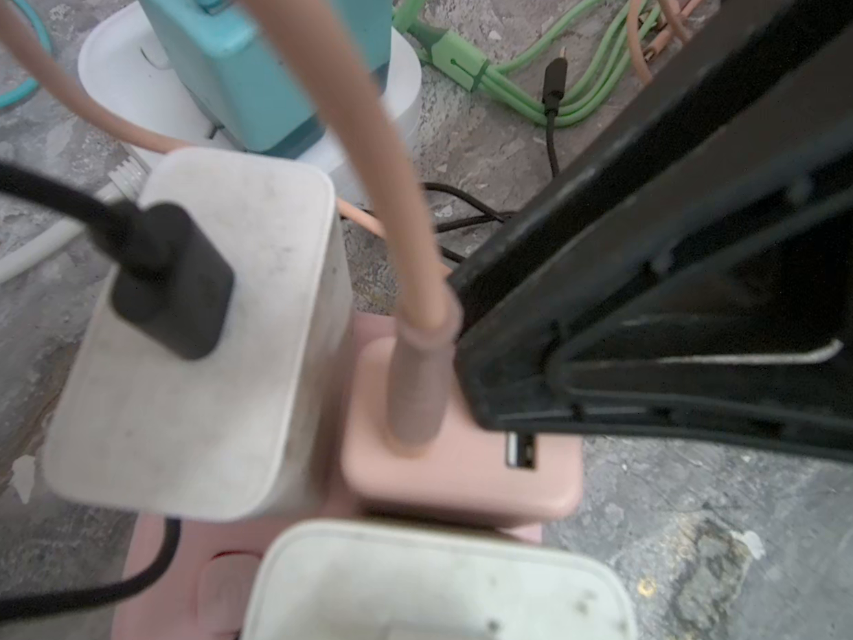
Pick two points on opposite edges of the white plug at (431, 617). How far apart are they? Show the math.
True span ≈ 4.7 cm
Endpoints: (246, 617), (636, 617)
Span in pixels = 636 - 246 = 390 px
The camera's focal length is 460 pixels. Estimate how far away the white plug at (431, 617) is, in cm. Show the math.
Depth = focal length * true span / span in pixels = 460 * 4.7 / 390 = 5.5 cm
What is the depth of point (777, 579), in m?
0.146
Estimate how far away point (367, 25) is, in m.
0.131
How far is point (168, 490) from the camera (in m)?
0.061
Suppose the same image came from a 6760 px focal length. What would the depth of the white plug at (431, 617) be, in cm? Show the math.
Depth = focal length * true span / span in pixels = 6760 * 4.7 / 390 = 81.5 cm
